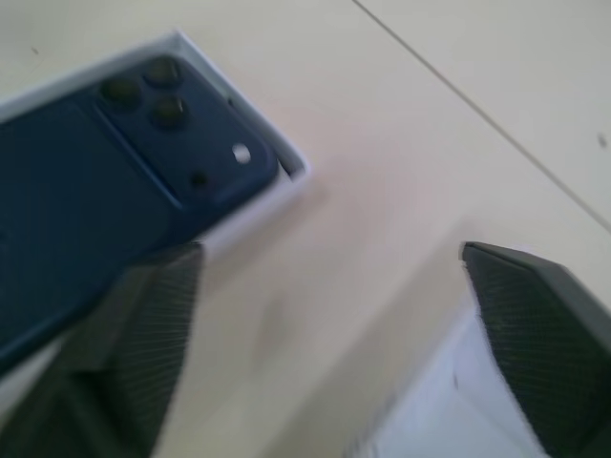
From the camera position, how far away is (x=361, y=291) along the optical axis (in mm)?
159

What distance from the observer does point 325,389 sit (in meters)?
0.140

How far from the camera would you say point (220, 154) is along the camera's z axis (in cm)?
15.0

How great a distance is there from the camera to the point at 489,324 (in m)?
0.088

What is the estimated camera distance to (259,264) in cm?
15.7

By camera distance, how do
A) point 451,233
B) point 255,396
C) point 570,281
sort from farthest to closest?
point 451,233 > point 255,396 > point 570,281

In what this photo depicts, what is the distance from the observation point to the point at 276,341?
0.144 meters

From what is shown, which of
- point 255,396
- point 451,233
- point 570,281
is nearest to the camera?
point 570,281

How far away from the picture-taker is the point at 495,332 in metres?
0.085

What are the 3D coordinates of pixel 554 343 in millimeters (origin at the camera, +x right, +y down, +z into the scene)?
(45, 21, 66)

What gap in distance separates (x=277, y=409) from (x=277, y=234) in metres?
0.069

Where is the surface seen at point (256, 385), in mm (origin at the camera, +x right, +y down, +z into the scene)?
(-16, 57, 135)

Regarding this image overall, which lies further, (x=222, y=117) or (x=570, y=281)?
(x=222, y=117)

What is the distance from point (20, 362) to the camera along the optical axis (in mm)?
114

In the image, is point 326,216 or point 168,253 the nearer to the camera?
point 168,253

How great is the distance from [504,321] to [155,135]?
135 millimetres

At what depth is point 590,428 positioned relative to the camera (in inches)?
2.41

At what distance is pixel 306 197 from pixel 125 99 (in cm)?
8.7

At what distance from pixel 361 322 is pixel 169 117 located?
0.114 m

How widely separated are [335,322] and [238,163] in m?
0.075

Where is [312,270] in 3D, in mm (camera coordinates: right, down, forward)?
(5, 18, 160)
